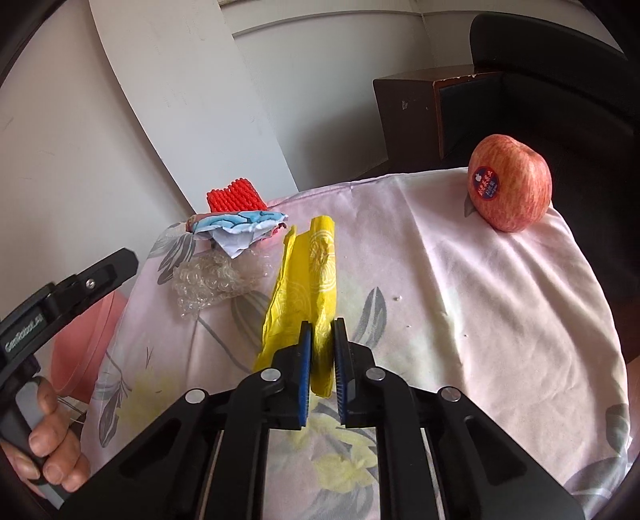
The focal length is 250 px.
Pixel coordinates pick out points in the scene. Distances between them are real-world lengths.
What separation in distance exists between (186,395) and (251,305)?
139 mm

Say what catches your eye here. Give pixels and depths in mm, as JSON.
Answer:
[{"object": "red apple", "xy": [510, 188], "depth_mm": 135}, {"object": "floral cloth", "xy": [460, 300], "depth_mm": 147}, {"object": "crumpled yellow wrapper", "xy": [308, 272], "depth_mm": 135}]

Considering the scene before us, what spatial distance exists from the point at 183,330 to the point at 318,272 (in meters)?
0.164

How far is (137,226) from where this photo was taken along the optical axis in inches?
22.43

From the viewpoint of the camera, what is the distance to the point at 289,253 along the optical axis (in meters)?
0.148

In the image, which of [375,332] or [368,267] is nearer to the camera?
[375,332]

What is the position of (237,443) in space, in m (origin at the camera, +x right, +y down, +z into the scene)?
(-0.021, 0.046, 0.048)

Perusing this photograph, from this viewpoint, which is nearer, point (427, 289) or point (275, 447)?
point (275, 447)

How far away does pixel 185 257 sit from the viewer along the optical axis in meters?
0.276

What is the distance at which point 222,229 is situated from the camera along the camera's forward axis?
17.2cm

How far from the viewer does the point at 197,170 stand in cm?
50.7

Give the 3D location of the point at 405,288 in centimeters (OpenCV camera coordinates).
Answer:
(6.1, 1.8, 17.1)

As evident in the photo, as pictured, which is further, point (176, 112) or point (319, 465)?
point (176, 112)

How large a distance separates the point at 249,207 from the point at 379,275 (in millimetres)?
152

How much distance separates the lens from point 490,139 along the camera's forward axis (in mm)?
143

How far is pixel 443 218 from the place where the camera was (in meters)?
0.192

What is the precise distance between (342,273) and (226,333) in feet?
0.355

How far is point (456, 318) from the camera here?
14.1 centimetres
